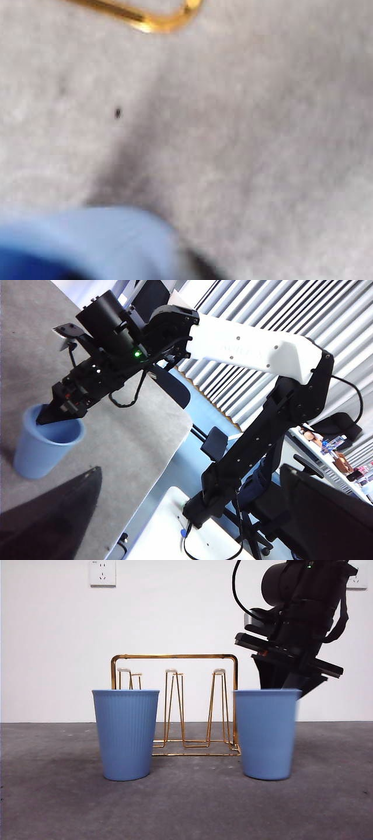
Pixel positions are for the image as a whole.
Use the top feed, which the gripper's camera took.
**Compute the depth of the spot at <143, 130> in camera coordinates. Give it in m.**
0.203 m.

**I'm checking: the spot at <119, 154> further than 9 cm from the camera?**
Yep.

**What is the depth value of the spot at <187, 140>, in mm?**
201 mm.

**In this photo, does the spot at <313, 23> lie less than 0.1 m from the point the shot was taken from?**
Nope.

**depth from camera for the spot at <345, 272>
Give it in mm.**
197 mm.

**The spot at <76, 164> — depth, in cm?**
20.7 cm.

